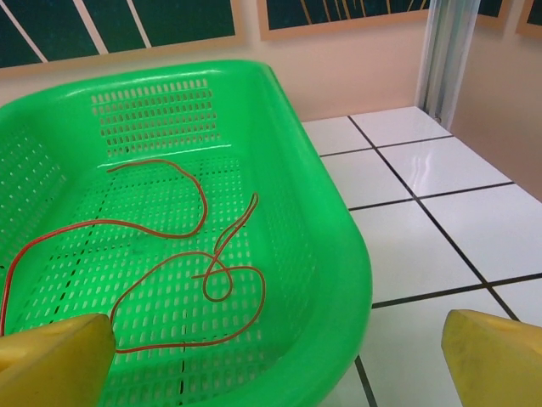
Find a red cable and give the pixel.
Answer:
(203, 254)

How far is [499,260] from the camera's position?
9.36 inches

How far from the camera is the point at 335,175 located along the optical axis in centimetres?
34.7

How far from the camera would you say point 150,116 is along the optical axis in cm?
37.5

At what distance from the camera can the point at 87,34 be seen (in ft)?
1.301

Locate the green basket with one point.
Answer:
[339, 254]

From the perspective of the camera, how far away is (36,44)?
0.396 m

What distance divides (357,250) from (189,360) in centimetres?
13.0

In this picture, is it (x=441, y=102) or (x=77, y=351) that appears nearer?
(x=77, y=351)

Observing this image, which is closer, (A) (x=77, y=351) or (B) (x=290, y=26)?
(A) (x=77, y=351)

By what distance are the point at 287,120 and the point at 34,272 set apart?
235 millimetres

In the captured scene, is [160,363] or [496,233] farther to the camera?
[496,233]

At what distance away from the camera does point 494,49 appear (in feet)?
1.256

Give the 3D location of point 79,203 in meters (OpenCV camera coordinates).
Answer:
(-0.198, 0.000, 0.344)

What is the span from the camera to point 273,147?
0.221 meters

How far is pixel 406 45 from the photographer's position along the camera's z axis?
0.452 metres

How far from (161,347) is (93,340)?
134 millimetres

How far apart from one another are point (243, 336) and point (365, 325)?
116 millimetres

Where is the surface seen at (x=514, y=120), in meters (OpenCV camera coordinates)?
(0.265, -0.091, 0.363)
